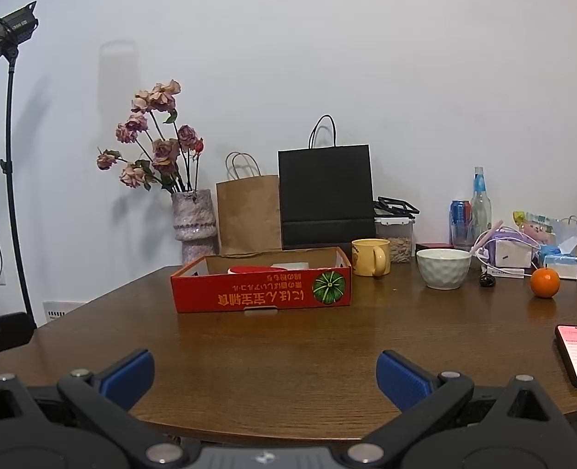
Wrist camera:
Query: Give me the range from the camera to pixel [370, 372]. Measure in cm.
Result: 35.7
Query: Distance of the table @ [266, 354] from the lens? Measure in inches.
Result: 16.7
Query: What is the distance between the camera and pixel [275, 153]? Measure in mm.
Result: 1038
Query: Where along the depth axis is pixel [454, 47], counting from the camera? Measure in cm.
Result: 88.5
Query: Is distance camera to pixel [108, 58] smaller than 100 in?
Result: yes
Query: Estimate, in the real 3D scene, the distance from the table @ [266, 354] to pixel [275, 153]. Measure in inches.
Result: 28.9
